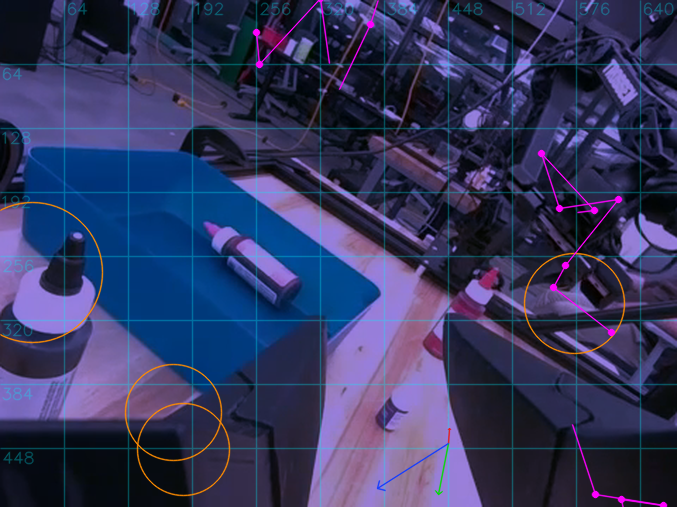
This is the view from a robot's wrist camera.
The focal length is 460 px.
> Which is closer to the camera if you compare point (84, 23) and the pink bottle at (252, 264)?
the pink bottle at (252, 264)
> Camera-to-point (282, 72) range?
approx. 3.94 metres
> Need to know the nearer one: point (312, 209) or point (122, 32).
point (312, 209)
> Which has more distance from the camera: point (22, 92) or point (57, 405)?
point (22, 92)
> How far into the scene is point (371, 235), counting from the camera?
approx. 0.78 metres
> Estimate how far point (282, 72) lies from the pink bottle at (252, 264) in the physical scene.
approx. 3.85 metres
